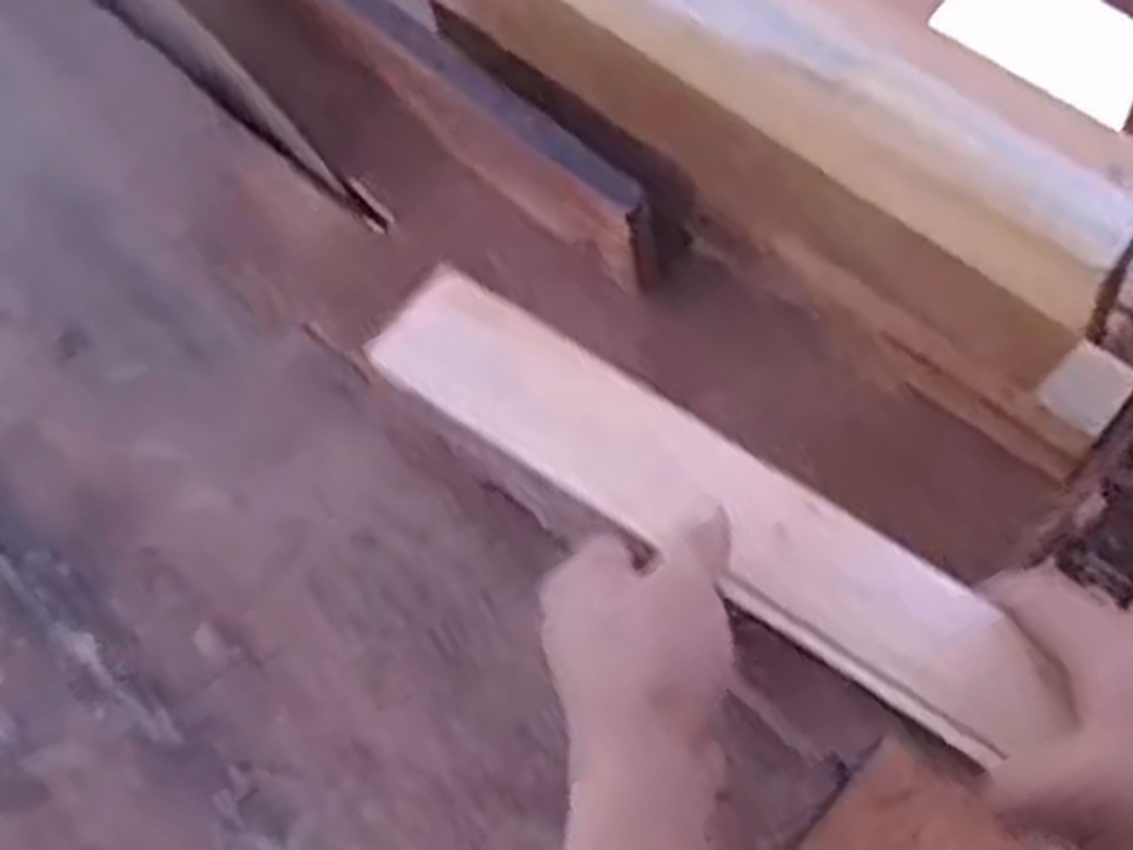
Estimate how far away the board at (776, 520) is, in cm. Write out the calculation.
Endpoints: (403, 304), (1059, 731)
Actual size: about 33.4 cm
Size in the image = sqrt((1059 - 403)^2 + (731 - 304)^2) = 783 px
Focal length: about 1470 px
Distance = focal length * actual size / size in the image = 1470 * 33.4 / 783 = 62.7 cm
